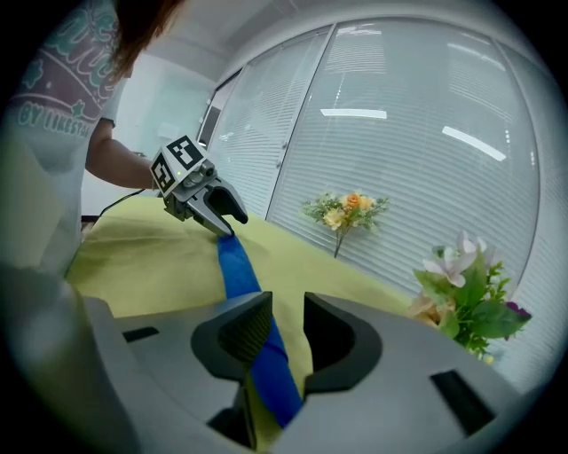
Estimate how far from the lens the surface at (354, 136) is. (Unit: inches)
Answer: 16.1 in.
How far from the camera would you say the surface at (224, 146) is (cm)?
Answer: 100.4 cm.
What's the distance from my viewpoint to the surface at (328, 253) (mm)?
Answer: 475 mm.
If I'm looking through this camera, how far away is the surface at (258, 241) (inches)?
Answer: 14.9 in.
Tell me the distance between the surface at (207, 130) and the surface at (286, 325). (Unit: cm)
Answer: 261.6 cm.
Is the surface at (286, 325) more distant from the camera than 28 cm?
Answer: No.
